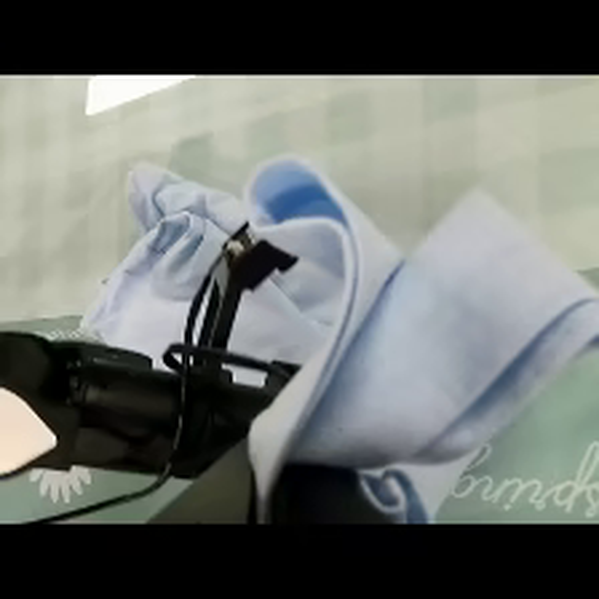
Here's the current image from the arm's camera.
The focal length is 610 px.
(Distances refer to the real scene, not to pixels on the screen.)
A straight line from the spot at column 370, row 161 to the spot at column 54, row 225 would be thirty-seven centimetres long.
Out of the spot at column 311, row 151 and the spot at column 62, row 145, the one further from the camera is the spot at column 62, row 145.
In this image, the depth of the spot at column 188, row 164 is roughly fifty-seven centimetres.
